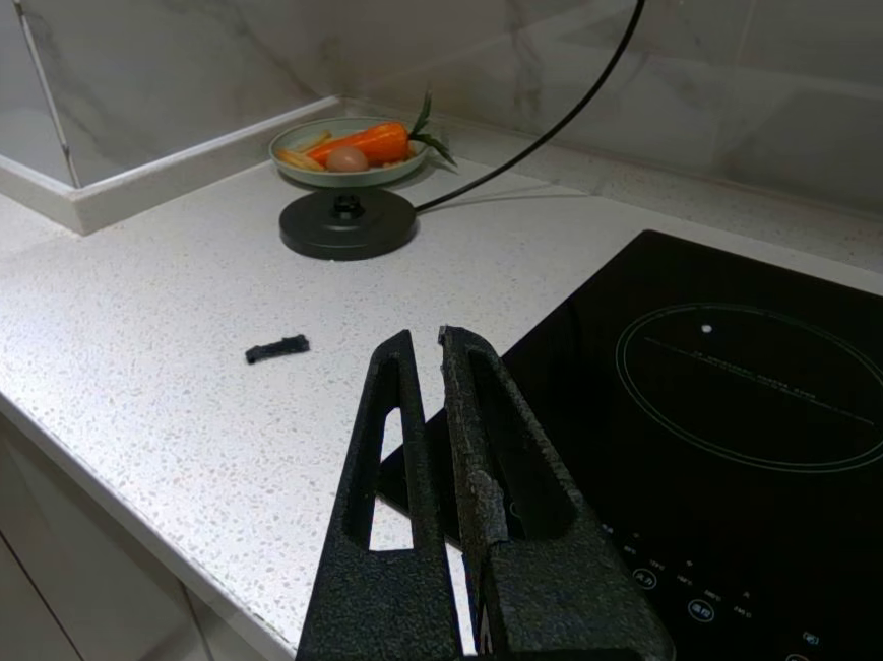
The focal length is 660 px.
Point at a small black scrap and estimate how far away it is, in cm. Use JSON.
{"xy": [291, 346], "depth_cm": 52.1}
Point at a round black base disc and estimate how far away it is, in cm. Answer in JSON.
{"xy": [350, 224], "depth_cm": 65.7}
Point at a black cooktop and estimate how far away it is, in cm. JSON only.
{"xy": [778, 412], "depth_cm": 44.3}
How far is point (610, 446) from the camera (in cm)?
42.4
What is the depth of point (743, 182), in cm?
63.8
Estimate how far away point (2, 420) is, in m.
0.632
